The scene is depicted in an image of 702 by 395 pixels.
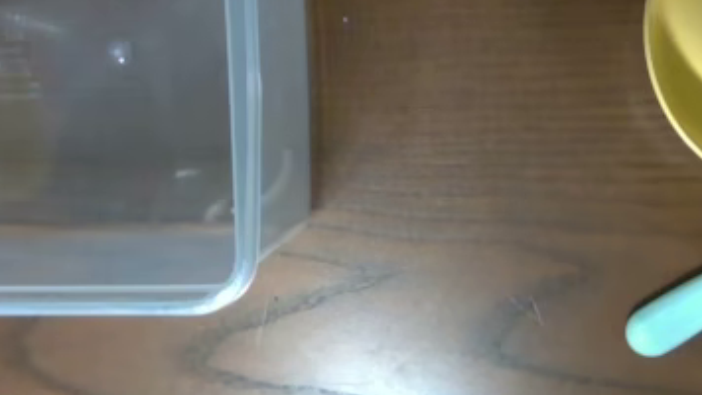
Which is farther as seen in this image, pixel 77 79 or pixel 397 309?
pixel 77 79

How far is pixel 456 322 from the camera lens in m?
0.28

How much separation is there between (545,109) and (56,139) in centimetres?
22.2

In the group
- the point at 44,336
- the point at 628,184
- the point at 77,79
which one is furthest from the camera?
the point at 44,336

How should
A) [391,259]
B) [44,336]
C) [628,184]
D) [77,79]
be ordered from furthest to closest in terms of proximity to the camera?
1. [44,336]
2. [77,79]
3. [391,259]
4. [628,184]

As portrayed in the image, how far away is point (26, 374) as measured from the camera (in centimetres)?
33.5

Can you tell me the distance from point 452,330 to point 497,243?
4.4 centimetres

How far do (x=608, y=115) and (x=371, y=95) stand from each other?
9.9cm

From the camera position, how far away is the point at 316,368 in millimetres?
298

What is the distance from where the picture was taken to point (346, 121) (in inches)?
11.10

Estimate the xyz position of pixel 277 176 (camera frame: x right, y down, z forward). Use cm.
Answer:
(-3.0, -0.8, 27.5)

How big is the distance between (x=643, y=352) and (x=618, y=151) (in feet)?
0.28

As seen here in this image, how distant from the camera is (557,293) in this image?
267 mm

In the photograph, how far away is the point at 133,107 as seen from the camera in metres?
0.30

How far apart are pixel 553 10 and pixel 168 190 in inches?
7.32

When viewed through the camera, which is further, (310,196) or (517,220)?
(310,196)

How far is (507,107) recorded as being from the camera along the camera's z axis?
0.27 metres

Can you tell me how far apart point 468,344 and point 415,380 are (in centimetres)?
3.0

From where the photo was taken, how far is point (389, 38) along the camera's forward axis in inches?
10.77

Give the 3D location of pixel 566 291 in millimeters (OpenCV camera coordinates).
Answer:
(94, 40, 266)

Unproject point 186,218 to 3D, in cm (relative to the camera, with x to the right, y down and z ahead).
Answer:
(-7.4, 1.0, 30.4)

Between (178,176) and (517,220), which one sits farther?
(178,176)

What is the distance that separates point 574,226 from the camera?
26.3 cm
